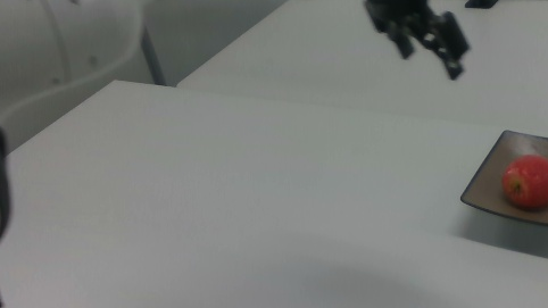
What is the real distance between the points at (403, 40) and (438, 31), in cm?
13.1
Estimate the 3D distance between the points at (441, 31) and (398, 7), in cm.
5.6
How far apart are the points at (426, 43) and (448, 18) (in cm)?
4.9
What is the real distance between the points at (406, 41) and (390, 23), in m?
0.077
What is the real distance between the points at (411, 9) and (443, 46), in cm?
5.7
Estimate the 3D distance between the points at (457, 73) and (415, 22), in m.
0.088
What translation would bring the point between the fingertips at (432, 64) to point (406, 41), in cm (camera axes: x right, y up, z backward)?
-3.2, 3.2, -1.7
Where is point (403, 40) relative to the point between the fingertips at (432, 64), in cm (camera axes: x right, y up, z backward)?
-3.7, 3.3, -1.2
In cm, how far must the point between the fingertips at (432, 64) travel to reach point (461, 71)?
5.6
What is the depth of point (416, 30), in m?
0.822
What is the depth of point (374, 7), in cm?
79.6
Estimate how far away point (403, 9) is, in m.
0.787
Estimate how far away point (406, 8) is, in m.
0.787
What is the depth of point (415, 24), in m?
0.815
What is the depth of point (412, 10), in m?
0.791
